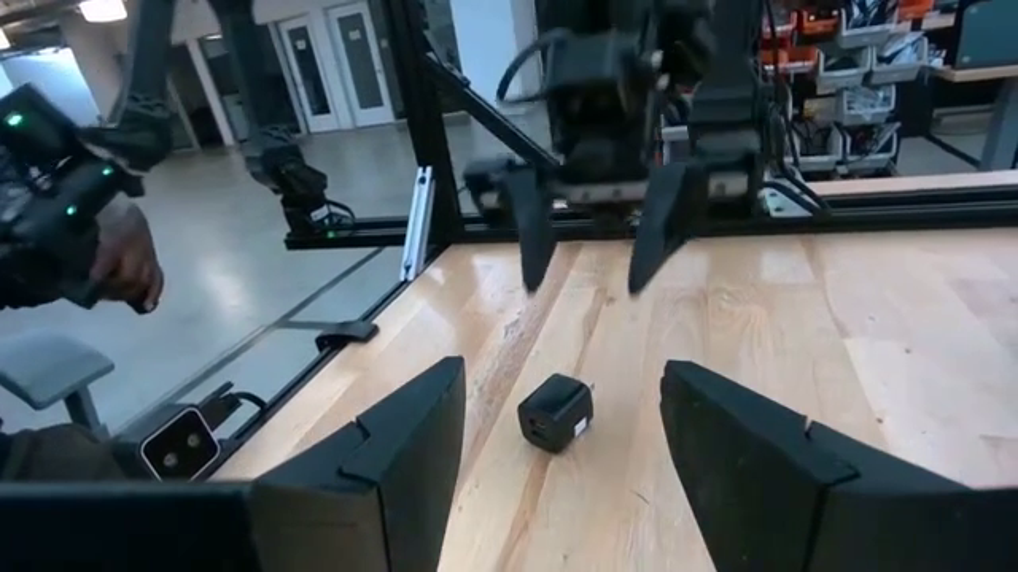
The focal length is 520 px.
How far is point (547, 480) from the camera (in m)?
0.306
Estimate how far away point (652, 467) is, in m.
0.301
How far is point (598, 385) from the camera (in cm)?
37.8
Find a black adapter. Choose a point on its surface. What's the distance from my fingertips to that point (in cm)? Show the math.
Where the fingertips would meet: at (558, 380), depth ≈ 10.9 cm
Black adapter: at (557, 407), depth ≈ 31.6 cm
Forward = object depth - fingertip depth = 31.6 - 10.9 = 20.7 cm
Right of the fingertips ≈ 1.9 cm
Down from the fingertips ≈ 5.2 cm
Total distance = √(forward² + right² + down²) = √(20.7² + 1.9² + 5.2²) = 21.4 cm
